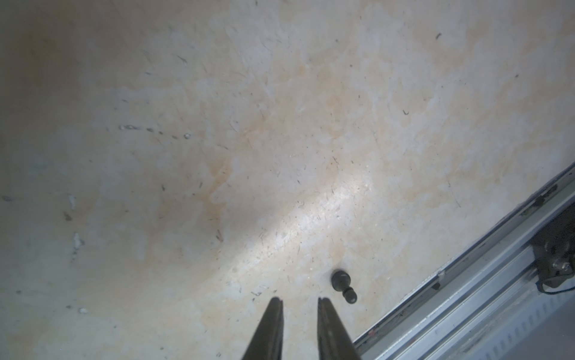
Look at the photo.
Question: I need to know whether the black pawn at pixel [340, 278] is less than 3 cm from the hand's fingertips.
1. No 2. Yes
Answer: 1.

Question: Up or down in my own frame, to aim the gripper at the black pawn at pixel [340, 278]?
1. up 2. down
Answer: 2.

